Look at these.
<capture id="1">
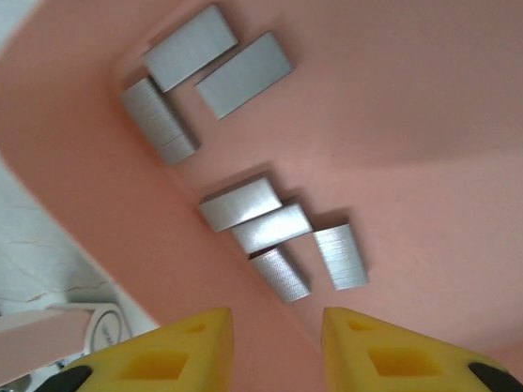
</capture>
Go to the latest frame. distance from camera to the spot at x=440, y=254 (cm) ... 13.2
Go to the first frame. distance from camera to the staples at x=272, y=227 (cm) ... 13.1
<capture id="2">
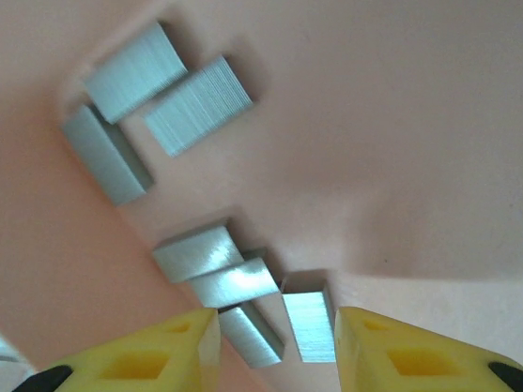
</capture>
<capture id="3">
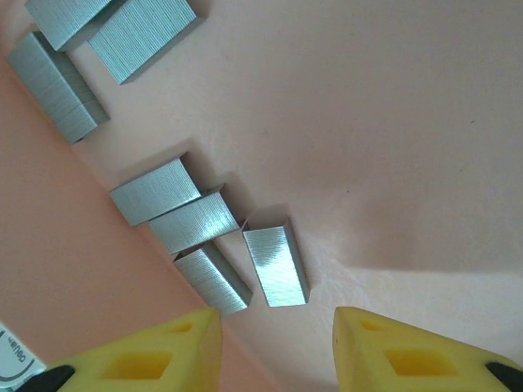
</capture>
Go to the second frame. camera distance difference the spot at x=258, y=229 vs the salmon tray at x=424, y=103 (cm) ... 2.5
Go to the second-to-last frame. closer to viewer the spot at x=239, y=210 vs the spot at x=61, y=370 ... spot at x=61, y=370
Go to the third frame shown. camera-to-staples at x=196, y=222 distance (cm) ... 11.1
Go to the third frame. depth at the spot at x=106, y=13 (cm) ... 9.2
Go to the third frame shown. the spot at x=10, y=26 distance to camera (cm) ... 10.1
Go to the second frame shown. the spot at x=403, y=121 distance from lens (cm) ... 8.7
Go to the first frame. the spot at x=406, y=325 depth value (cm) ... 14.9
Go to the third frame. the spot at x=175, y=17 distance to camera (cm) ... 8.4
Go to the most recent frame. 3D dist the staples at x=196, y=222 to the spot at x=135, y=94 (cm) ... 4.0
